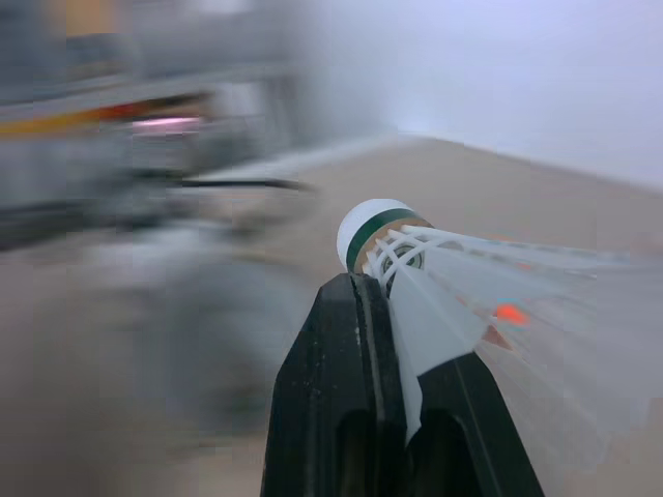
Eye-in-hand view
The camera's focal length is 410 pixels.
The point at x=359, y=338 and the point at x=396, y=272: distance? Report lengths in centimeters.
2.4 centimeters
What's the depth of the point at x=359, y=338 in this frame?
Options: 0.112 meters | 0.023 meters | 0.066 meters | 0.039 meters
0.066 meters
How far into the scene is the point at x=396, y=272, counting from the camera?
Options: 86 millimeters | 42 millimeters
86 millimeters
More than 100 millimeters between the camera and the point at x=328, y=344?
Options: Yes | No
No
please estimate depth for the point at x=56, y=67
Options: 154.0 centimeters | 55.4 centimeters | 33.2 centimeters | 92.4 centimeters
92.4 centimeters
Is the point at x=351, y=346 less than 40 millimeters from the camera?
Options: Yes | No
No
